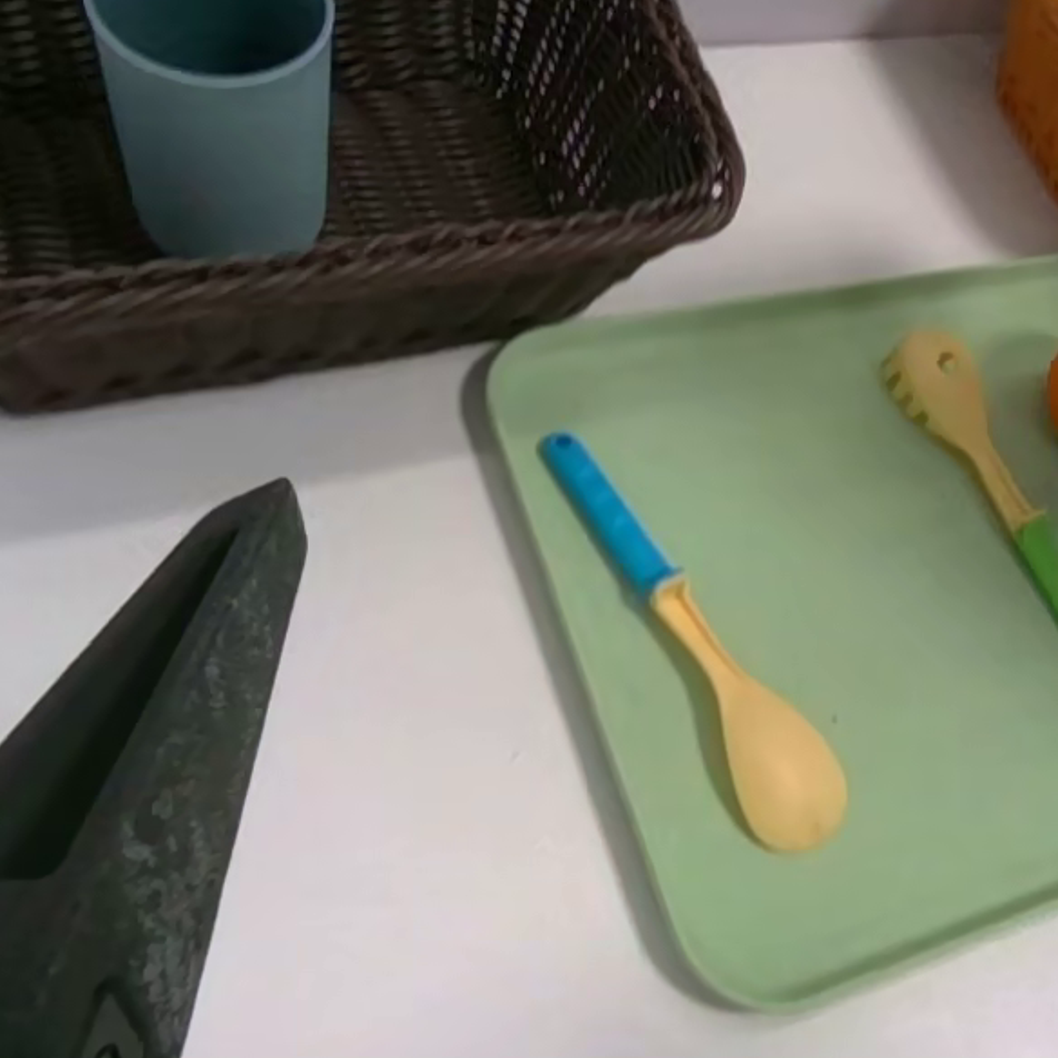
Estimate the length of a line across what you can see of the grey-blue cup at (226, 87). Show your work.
Actual size ≈ 6.6 cm
Edge pixels: (105, 87), (330, 87)
Size in the image = 330 − 105 = 225 px
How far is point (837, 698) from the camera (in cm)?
42.9
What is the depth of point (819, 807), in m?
0.40
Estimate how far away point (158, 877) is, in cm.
8.5
